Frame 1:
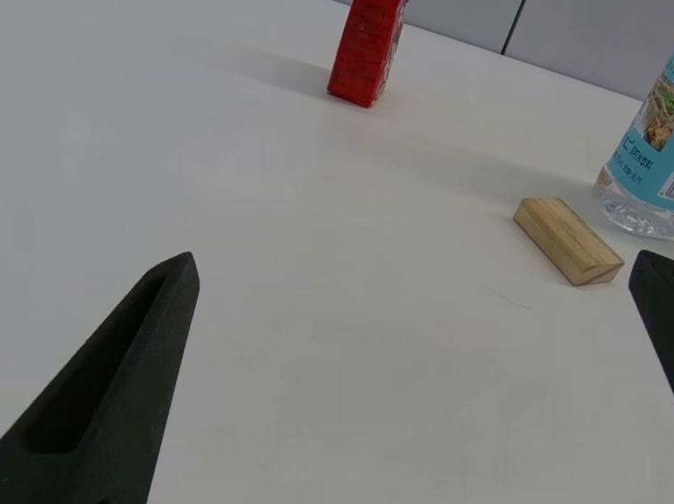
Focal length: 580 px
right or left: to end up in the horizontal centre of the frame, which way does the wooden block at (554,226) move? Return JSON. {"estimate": "left"}
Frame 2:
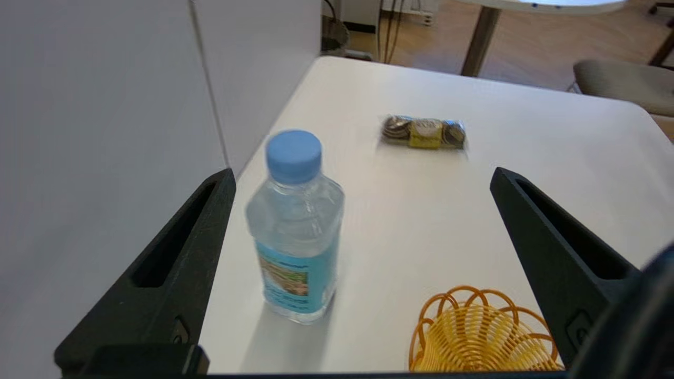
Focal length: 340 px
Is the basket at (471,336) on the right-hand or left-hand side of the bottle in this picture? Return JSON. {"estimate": "right"}
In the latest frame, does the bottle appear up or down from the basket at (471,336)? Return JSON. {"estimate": "up"}
